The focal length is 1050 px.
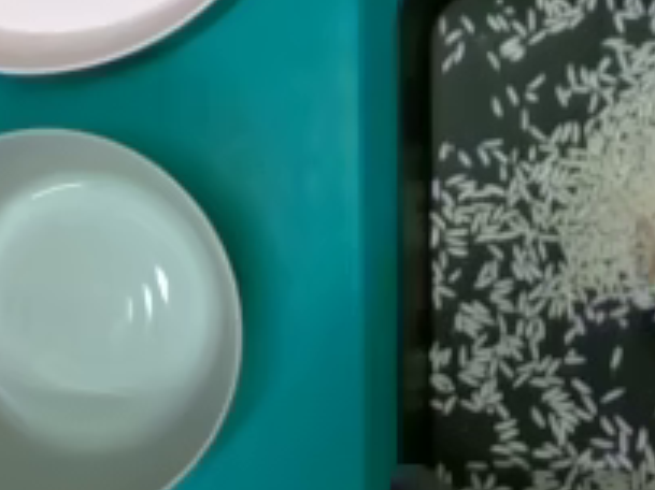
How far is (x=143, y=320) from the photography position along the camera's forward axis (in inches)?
13.84

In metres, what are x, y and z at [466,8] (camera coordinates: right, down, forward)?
(0.043, -0.076, 0.344)

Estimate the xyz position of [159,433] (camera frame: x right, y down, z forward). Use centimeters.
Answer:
(-5.5, 6.1, 34.4)

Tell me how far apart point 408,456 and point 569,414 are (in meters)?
0.051

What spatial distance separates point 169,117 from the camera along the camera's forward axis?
1.155 feet

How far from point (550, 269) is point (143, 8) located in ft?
0.508

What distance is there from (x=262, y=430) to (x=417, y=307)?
0.065m

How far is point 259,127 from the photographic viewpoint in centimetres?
35.0

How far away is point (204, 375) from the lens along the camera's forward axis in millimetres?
347

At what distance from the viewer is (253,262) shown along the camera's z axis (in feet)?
1.155

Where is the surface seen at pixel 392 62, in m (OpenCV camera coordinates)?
(0.020, -0.059, 0.343)

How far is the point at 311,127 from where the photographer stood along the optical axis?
1.144ft

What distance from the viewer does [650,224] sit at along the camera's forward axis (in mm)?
341

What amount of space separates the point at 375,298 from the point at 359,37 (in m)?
0.085

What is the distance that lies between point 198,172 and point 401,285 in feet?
0.248

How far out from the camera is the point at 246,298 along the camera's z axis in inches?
13.88

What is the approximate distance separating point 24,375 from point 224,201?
9.2 centimetres

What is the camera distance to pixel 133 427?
1.145ft
